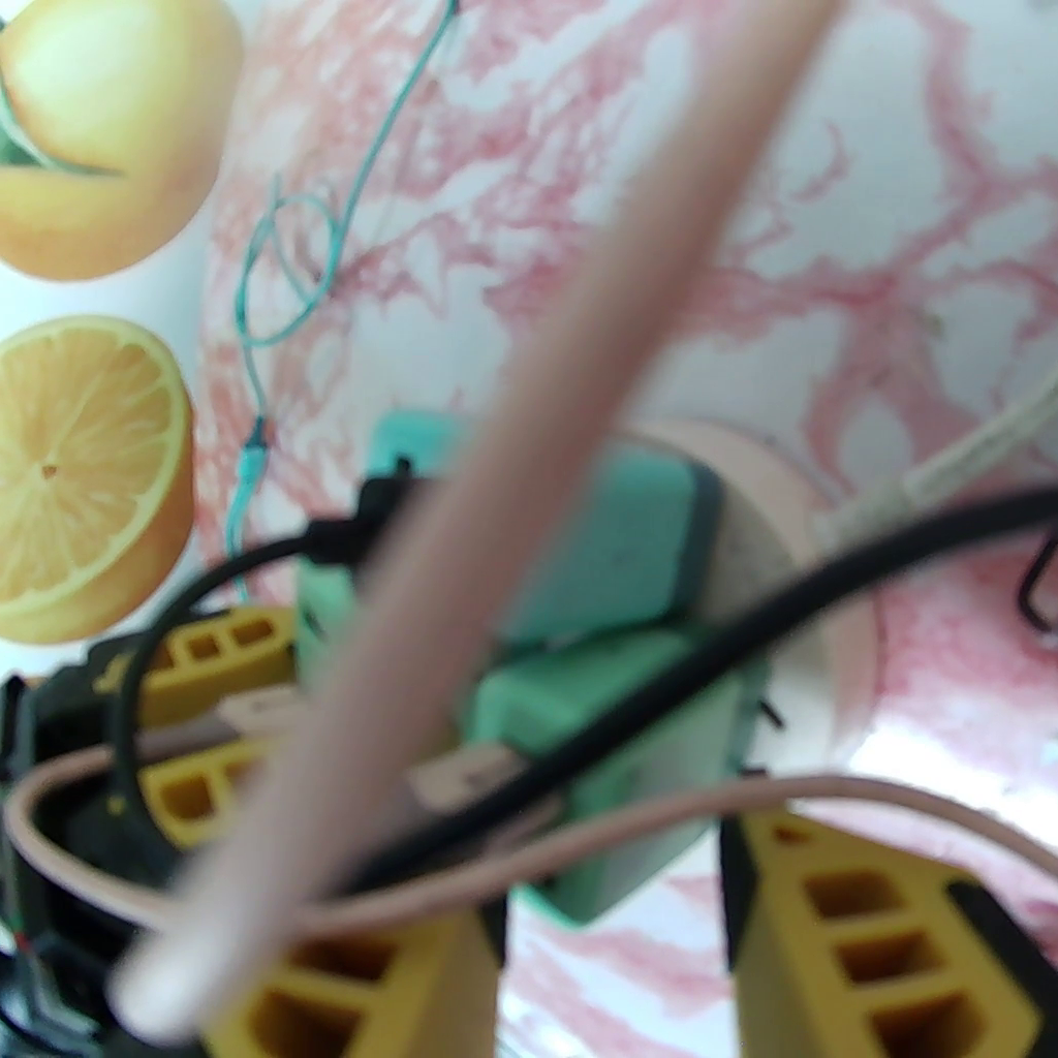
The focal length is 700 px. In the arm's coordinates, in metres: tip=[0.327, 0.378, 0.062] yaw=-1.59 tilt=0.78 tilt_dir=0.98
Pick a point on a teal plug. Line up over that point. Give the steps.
Teal plug: pixel (533, 703)
Spot straight below the gripper: (634, 842)
Offset right in the picture ≈ -0.009 m
Offset up in the picture ≈ 0.023 m
Picture right, in the arm's axes = (cos(yaw), sin(yaw)) = (cos(-1.59), sin(-1.59)) = (-0.019, -1.000)
Picture up, in the arm's axes = (-sin(yaw), cos(yaw)) = (1.000, -0.019)
Move = offset right · picture right + offset up · picture up = -0.009 · (-0.019, -1.000) + 0.023 · (1.000, -0.019) = (0.023, 0.009) m
Target = tip + move = (0.327, 0.378) + (0.023, 0.009) = (0.350, 0.387) m
Length of the move = √(0.023² + 0.009²) = 0.025 m
Lined up before the move (within 0.02 m)? 0.025 ≥ 0.02, so no
